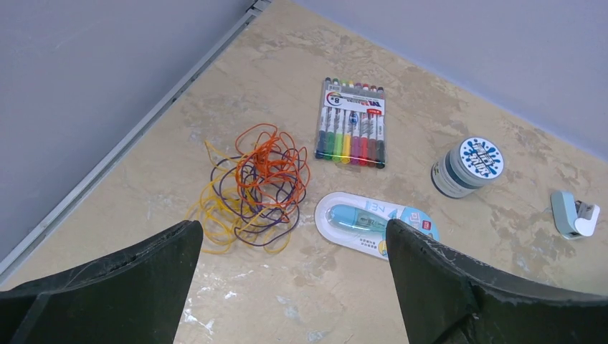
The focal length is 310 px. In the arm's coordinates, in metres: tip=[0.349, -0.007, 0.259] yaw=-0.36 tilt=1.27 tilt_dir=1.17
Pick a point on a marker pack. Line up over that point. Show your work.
Marker pack: pixel (351, 122)
Spot straight below the gripper: (275, 282)
Gap right in the image ≈ 0.100 m
Gap up in the image ≈ 0.222 m
Image right, in the arm's axes = (cos(yaw), sin(yaw)) = (cos(-0.36), sin(-0.36)) = (0.936, -0.352)
Image up, in the arm's axes = (-sin(yaw), cos(yaw)) = (0.352, 0.936)
Move = gap right × image right + gap up × image up = 0.100 × (0.936, -0.352) + 0.222 × (0.352, 0.936) = (0.172, 0.173) m
Target = tip + move = (0.349, -0.007) + (0.172, 0.173) = (0.521, 0.166) m
Distance to move = √(0.172² + 0.173²) = 0.244 m
Lined up before the move (within 0.02 m)? 0.244 ≥ 0.02, so no
